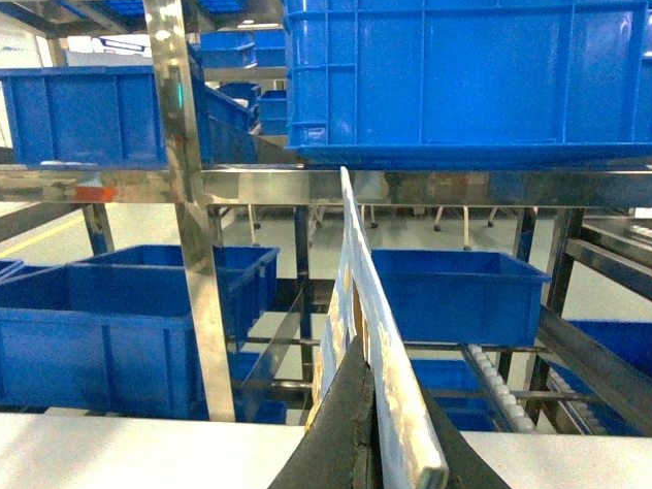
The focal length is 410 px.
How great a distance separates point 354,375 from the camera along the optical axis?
79mm

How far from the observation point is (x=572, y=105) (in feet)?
1.29

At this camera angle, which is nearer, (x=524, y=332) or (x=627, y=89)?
(x=627, y=89)

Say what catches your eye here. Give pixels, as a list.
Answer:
- pale-blue paper bag (356, 256)

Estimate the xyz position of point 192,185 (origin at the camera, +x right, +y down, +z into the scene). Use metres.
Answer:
(-0.145, -0.064, 0.449)

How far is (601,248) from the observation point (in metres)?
1.02

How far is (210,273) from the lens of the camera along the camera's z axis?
488mm

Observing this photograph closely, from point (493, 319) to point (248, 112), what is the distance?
785mm

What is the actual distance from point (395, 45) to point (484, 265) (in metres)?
0.95

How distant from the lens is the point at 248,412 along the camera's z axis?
0.65 metres

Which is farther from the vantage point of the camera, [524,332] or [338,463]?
[524,332]

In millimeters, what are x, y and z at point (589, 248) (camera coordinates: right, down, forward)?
(654, 9, 1006)

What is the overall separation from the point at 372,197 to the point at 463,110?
0.12 metres

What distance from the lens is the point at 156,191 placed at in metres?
0.46

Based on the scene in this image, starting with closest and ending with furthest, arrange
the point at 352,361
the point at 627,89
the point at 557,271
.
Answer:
the point at 352,361 → the point at 627,89 → the point at 557,271

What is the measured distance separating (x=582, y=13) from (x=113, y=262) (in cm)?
121.2

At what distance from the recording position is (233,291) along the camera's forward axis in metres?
0.81

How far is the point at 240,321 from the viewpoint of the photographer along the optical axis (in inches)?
36.39
